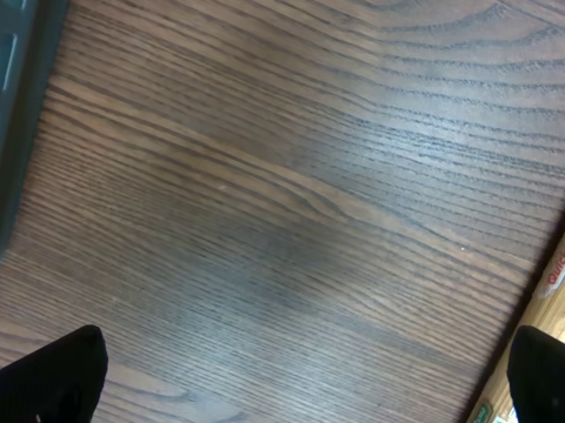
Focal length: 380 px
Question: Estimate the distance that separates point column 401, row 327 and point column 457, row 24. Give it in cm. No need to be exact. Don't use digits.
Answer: Eighteen centimetres.

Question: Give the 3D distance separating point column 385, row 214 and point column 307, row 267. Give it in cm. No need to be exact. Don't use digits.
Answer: Six centimetres.

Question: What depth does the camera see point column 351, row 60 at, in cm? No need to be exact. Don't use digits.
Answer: Twenty-one centimetres.

